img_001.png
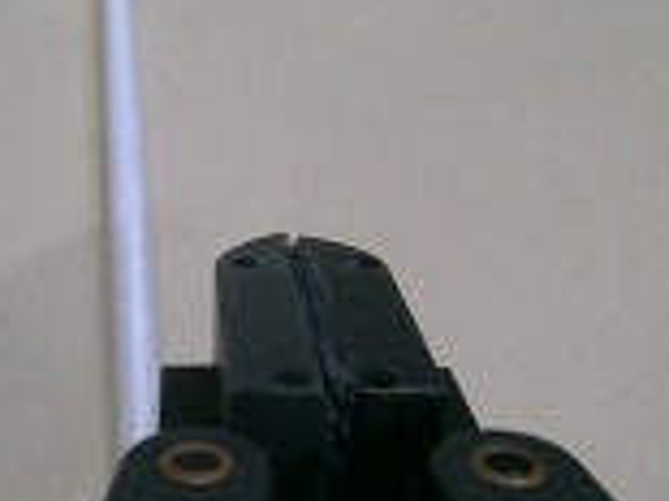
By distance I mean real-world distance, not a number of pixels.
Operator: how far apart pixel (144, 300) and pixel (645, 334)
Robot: 0.094m.
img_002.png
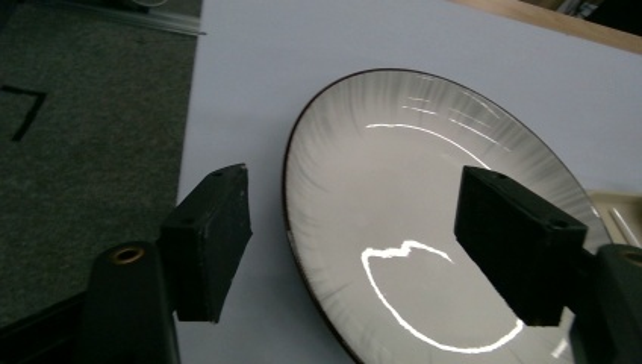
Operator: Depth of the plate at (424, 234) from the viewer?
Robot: 0.173m.
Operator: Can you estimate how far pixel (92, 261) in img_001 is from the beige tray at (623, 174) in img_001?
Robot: 0.111m.
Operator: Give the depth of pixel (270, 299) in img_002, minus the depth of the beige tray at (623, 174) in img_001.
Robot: -0.056m.
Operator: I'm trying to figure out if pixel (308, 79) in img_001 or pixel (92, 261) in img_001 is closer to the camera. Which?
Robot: Pixel (92, 261) in img_001.
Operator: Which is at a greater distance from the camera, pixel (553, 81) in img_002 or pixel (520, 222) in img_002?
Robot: Pixel (553, 81) in img_002.
